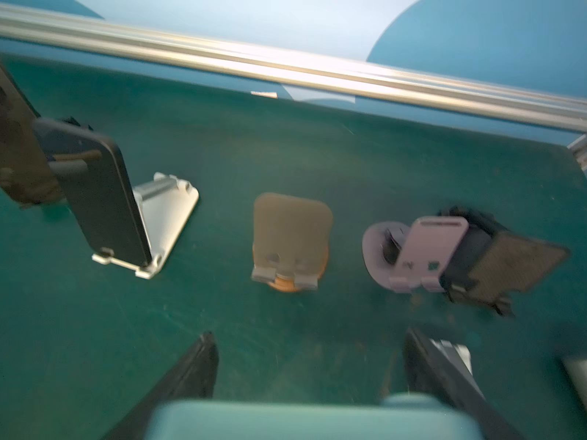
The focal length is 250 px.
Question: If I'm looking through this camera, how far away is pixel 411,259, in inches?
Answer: 9.8 inches

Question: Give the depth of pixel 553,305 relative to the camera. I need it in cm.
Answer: 29.4 centimeters

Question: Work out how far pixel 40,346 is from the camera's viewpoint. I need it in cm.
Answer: 26.6 centimeters

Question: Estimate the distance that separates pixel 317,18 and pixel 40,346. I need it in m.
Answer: 0.479 meters

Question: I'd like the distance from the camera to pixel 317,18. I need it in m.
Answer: 0.325 meters

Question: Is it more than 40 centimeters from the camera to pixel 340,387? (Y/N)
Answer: N

